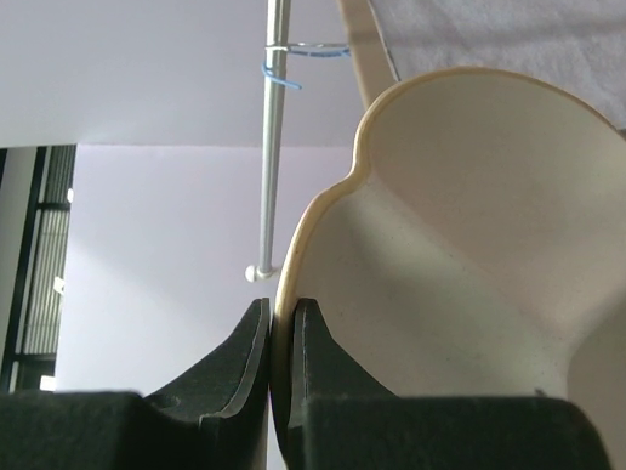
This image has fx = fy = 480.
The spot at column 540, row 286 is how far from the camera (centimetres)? approx. 20.7 cm
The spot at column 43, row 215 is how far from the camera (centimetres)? approx. 283.9 cm
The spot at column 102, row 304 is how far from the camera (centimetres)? approx. 86.7 cm
